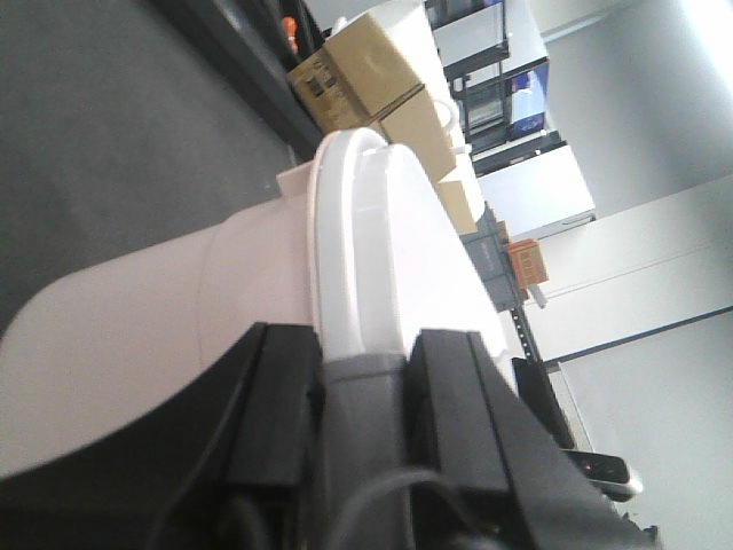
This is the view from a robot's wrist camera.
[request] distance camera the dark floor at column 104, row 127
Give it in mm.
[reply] Close to 573mm.
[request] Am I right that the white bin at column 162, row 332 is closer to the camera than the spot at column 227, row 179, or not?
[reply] Yep
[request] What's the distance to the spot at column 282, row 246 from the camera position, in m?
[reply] I'd estimate 0.201m.
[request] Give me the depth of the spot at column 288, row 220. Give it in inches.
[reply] About 8.3in.
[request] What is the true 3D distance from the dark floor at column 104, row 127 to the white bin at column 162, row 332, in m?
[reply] Somewhere around 0.420m.
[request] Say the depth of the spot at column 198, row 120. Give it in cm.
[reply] It's about 81.0cm away.
